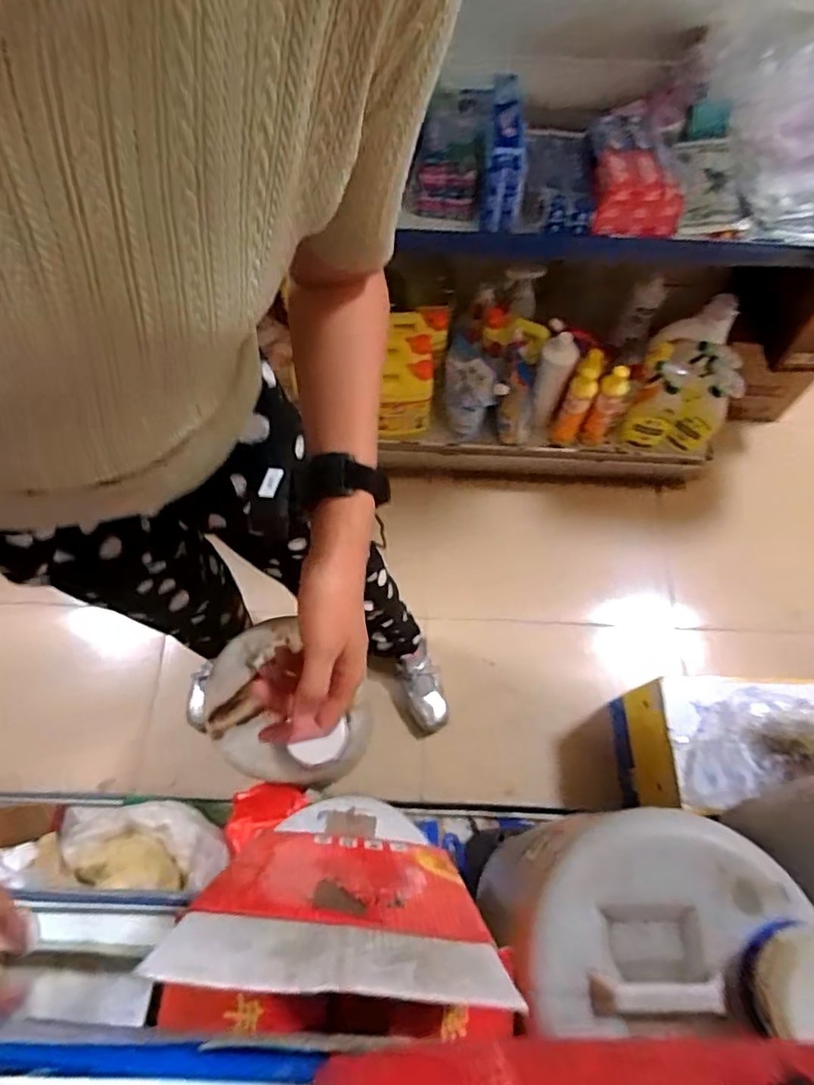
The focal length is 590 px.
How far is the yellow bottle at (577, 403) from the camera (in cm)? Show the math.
Edges: (599, 348), (558, 447)
Real size ~ 23.8 cm
Apparent size = sqrt((599 - 558)**2 + (447 - 348)**2) = 107 px
Distance from the camera = focal length * real size / apparent size = 590 * 23.8 / 107 = 131.2 cm
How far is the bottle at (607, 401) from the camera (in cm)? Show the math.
Edges: (624, 365), (592, 446)
Real size ~ 19.4 cm
Apparent size = sqrt((624 - 592)**2 + (446 - 365)**2) = 87 px
Distance from the camera = focal length * real size / apparent size = 590 * 19.4 / 87 = 131.6 cm
